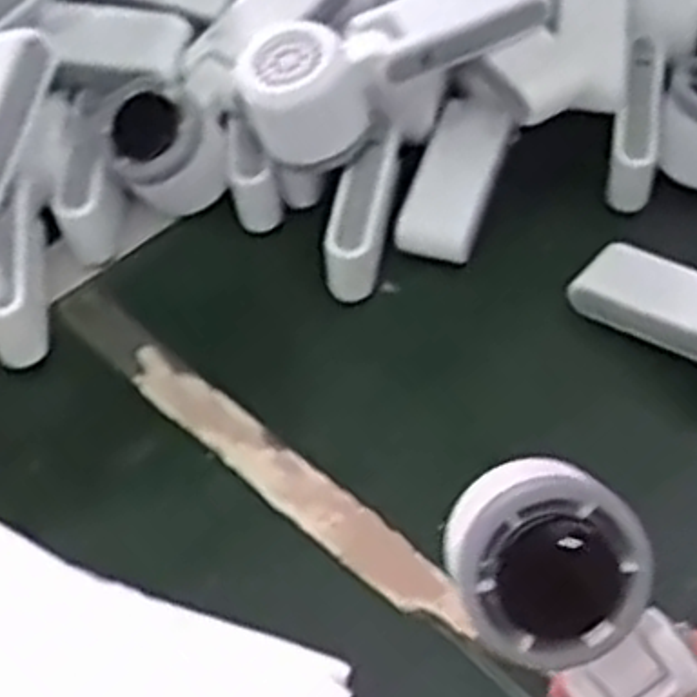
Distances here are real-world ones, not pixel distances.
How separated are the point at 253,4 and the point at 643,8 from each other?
224mm

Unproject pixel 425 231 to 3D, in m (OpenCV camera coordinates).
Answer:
(0.043, -0.063, 0.660)

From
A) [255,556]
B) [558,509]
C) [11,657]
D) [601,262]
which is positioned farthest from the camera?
[601,262]

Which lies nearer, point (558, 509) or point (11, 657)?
point (558, 509)

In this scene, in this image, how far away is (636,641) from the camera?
363mm

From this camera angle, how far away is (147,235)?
68.7 cm

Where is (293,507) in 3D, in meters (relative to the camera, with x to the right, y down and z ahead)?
(-0.026, 0.077, 0.567)

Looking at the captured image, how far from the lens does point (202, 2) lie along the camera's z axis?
0.69 m

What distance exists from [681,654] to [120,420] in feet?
1.10

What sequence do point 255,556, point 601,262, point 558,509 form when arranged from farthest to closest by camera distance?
1. point 601,262
2. point 255,556
3. point 558,509

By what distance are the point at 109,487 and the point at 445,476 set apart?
188 mm

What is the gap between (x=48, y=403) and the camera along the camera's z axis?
61.9 cm

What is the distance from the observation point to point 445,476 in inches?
26.29

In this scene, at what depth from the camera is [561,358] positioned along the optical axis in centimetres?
63.3

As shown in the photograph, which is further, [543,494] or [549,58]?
[549,58]

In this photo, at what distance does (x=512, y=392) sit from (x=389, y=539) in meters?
0.13

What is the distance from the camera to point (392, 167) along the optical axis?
0.67m

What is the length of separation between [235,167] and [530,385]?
195 millimetres

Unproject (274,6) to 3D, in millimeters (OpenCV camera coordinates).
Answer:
(-38, -183, 674)

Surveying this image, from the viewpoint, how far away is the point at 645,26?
699 millimetres

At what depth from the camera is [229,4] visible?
2.283ft

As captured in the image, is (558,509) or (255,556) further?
(255,556)

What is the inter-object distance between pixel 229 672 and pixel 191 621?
32mm
